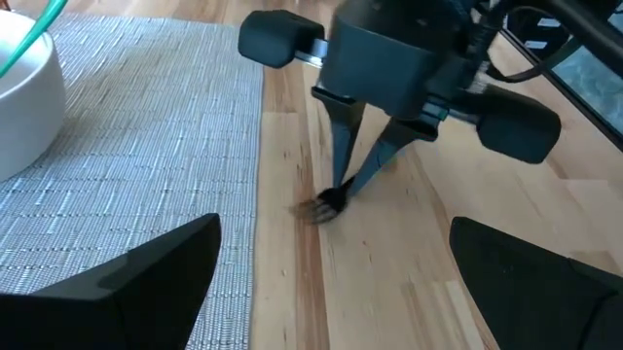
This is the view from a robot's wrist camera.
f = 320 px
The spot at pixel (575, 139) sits 32.6cm from the camera.
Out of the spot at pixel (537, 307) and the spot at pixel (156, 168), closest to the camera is the spot at pixel (537, 307).
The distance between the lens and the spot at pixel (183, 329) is 8.2cm.
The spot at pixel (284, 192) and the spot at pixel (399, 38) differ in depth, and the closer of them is the spot at pixel (399, 38).
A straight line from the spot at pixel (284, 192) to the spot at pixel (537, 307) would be 18.0cm long.
